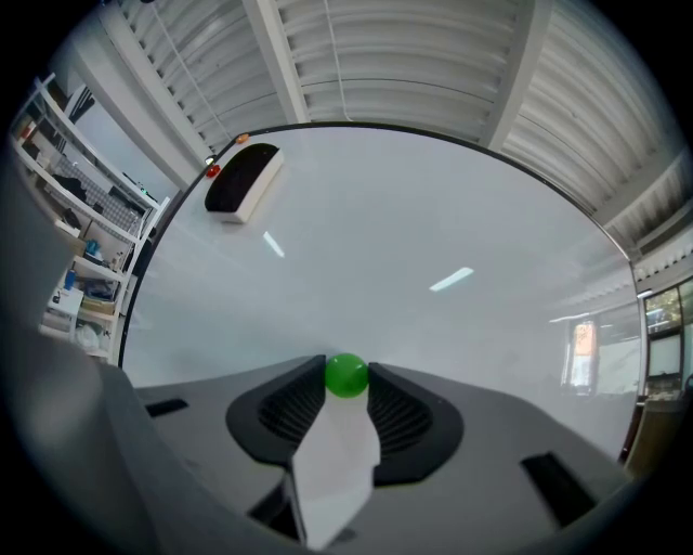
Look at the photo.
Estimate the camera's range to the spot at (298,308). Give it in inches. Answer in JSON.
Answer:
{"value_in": 4.9}
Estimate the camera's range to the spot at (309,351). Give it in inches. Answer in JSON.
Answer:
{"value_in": 4.5}
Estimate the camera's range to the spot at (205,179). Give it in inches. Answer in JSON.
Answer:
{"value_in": 8.8}
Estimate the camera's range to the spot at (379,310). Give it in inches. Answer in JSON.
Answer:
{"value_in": 4.7}
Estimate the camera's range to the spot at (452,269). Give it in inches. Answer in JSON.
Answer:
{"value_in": 4.9}
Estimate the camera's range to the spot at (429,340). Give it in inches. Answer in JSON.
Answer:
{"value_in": 4.2}
